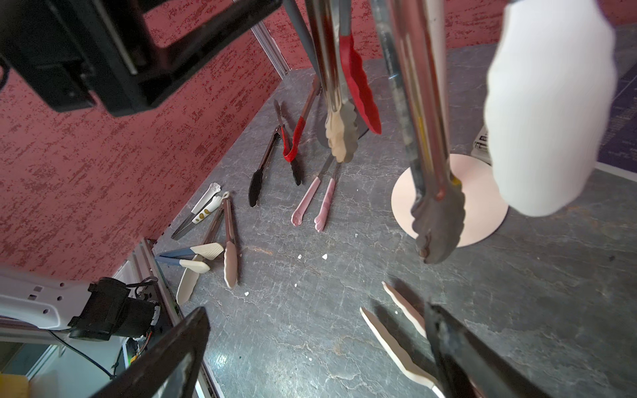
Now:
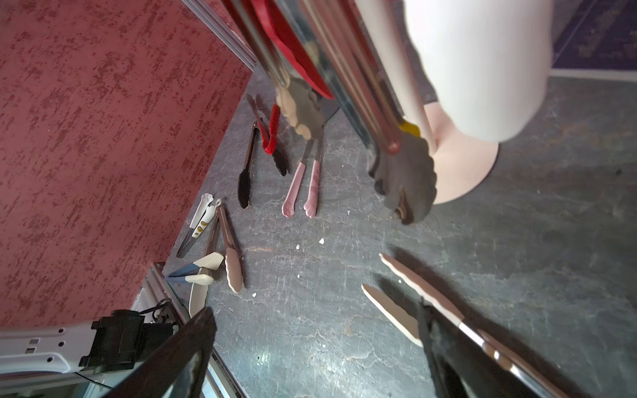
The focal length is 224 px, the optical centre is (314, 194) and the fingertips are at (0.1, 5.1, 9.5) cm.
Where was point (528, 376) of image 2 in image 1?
out of view
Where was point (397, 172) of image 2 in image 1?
[434, 216]
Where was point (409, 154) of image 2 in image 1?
[447, 203]
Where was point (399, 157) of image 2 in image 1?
[440, 204]
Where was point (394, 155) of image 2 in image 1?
[438, 202]
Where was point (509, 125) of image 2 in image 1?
[549, 204]
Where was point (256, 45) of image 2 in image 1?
[328, 76]
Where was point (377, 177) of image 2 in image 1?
[415, 216]
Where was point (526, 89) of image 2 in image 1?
[572, 175]
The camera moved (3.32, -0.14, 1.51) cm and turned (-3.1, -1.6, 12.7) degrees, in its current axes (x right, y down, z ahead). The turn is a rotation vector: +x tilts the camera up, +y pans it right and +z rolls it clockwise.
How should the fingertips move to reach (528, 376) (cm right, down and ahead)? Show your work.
In image 1: out of view, so can't triangulate
Depth ~ 16.8 cm
Right of the camera ~ 16.1 cm
Down from the camera ~ 12.8 cm
Offset = (right, down, depth) - fingertips = (16.1, 12.8, 16.8) - (0.1, 5.1, 9.5) = (16.0, 7.7, 7.3) cm
Between the fingers? no
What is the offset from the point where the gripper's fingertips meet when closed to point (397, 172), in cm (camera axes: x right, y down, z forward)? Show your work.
In image 1: (434, 216)
Lens distortion: small
Without the rotation = (434, 216) rotated by (3.1, 1.6, -12.7) degrees = (443, 176)
Parallax in x = 443 - 397 = 46 px
Pixels from centre = 443 - 314 = 129 px
Depth = (focal length * move right - pixels from centre * move ahead) / parallax = (224 * 3.32 - 129 * 1.51) / 46 = (743.68 - 194.79) / 46 = 548.89 / 46 = 11.9 cm
Right of the camera = (x - centre x) * depth / focal length = (397 - 314) * 11.9 / 224 = 4.4 cm
Down from the camera = (y - centre y) * depth / focal length = (172 - 194) * 11.9 / 224 = -1.2 cm
Offset = (right, down, depth) - fingertips = (4.4, -1.2, 11.9) - (0.1, 5.1, 9.5) = (4.3, -6.3, 2.4) cm
Between the fingers? no
